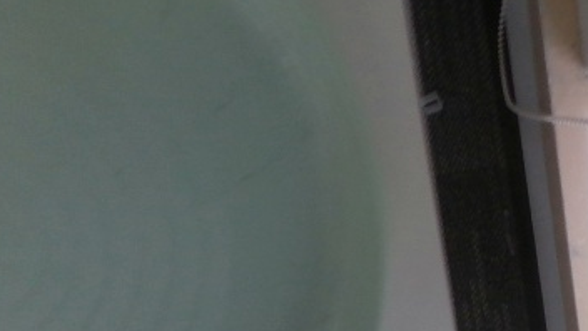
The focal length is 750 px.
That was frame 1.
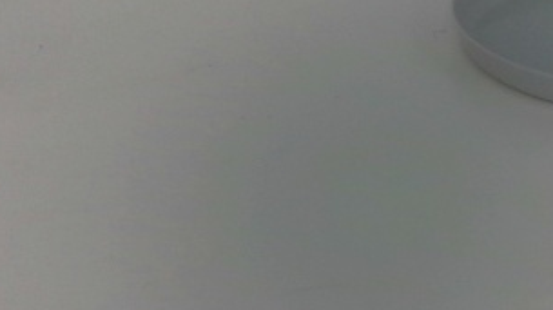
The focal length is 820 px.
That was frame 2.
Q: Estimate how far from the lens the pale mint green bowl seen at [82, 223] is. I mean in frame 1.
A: Maybe 18.1 centimeters.
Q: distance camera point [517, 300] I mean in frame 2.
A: Looks like 30.6 centimeters.
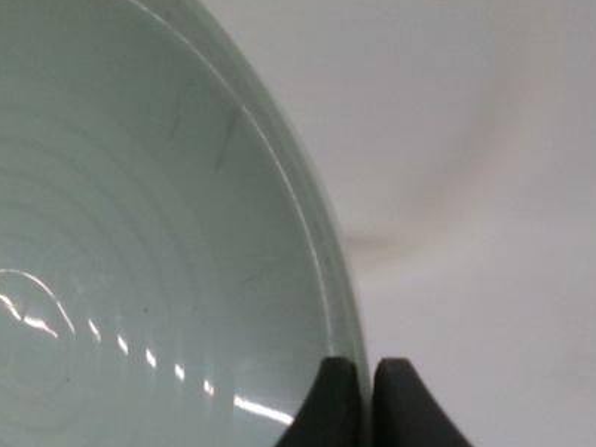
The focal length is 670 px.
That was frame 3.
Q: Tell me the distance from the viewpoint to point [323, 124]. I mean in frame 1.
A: 17.7 centimeters or so.
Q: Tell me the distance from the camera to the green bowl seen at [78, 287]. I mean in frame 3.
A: 14.6 centimeters from the camera.
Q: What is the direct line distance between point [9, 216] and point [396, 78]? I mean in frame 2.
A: Close to 21.3 centimeters.
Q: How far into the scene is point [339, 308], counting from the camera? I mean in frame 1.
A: Somewhere near 18.4 centimeters.
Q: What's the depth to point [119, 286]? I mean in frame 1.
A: About 18.4 centimeters.
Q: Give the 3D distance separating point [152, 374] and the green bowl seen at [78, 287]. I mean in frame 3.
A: I'd say 2.5 centimeters.
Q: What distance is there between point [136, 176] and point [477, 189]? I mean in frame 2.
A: About 15.9 centimeters apart.
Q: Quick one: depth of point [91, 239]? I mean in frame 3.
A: 14.5 centimeters or so.
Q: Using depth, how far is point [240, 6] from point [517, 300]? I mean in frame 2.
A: That's roughly 31.9 centimeters.
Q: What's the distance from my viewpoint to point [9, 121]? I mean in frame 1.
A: Looks like 17.9 centimeters.
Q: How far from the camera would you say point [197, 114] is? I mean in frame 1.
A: Approximately 17.6 centimeters.
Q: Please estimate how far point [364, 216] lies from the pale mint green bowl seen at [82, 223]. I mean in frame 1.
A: That's roughly 6.5 centimeters.
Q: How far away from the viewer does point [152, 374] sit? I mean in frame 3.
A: Looks like 14.3 centimeters.
